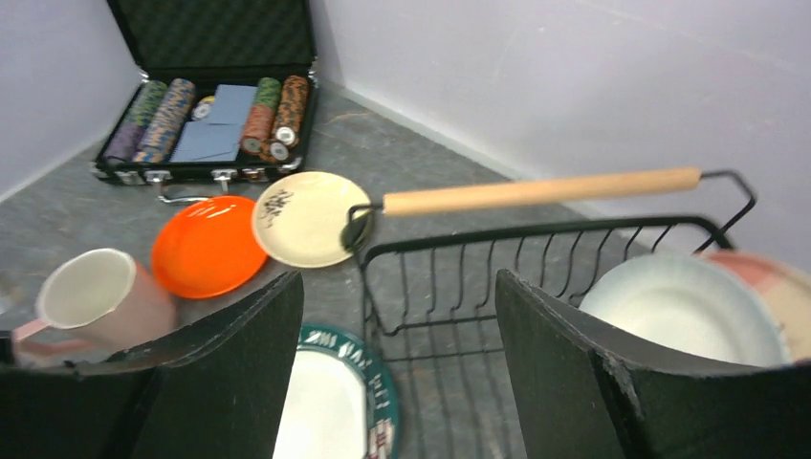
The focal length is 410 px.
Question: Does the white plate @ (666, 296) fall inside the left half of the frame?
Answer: No.

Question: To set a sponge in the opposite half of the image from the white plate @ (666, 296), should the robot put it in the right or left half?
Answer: Left.

